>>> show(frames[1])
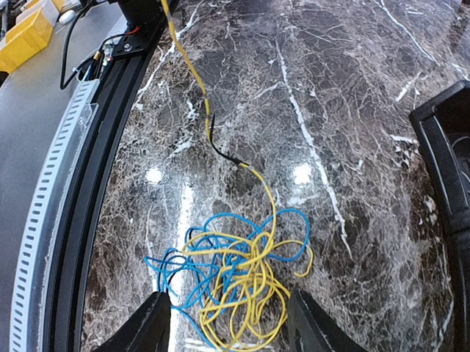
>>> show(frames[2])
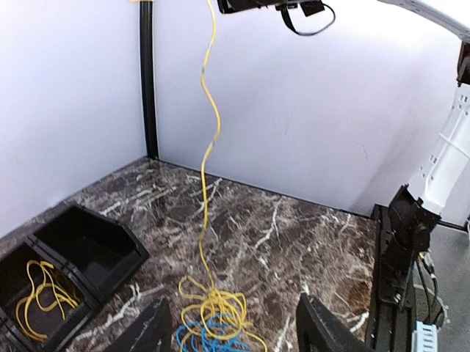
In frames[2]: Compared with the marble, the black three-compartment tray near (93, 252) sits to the left in the photo.
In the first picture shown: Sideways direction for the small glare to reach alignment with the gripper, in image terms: left.
